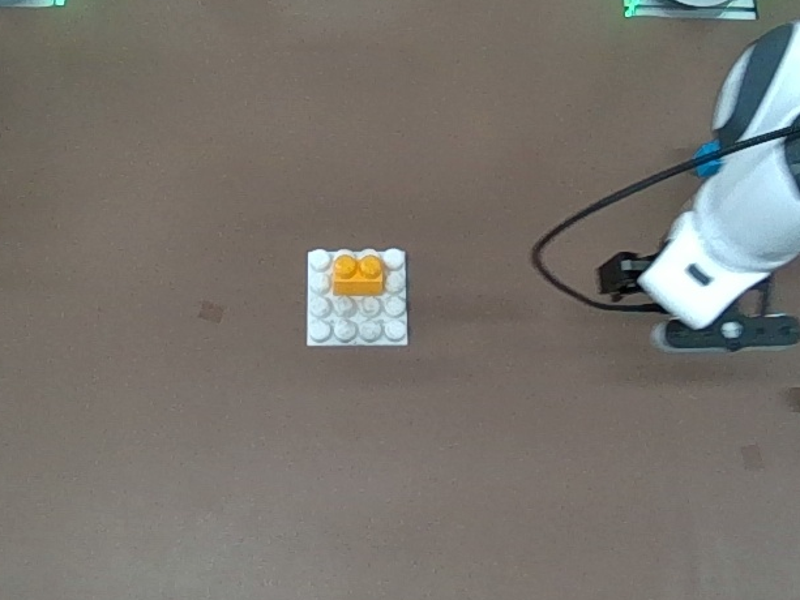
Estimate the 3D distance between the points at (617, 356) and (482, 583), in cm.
33.2
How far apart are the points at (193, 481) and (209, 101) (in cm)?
53.5
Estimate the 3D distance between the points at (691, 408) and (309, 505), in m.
0.491
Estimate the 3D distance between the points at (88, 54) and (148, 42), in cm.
8.9
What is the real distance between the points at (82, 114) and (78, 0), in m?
0.195
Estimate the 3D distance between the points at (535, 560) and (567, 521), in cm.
6.1
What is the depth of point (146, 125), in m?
1.201
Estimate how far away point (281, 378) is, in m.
1.083
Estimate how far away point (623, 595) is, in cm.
99.6
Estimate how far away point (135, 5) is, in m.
1.265
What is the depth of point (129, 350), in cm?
109.7
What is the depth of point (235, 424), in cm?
106.3
